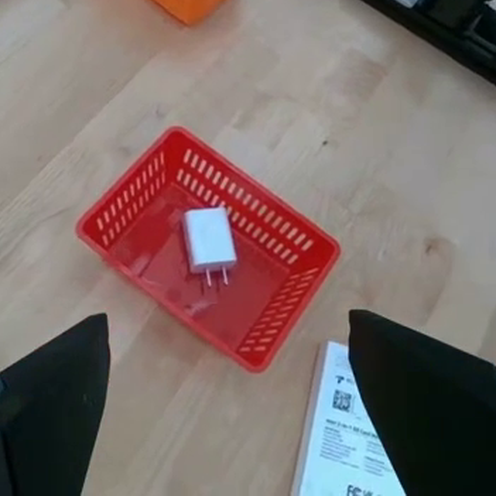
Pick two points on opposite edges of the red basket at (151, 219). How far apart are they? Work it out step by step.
Physical size ≈ 15.3 cm
Opposite edges: (118, 178), (301, 313)
Size in pixels = √((301 - 118)² + (313 - 178)²) = 227 px
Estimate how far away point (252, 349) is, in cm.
31.5
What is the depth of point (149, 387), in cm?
32.4
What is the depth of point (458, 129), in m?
0.452
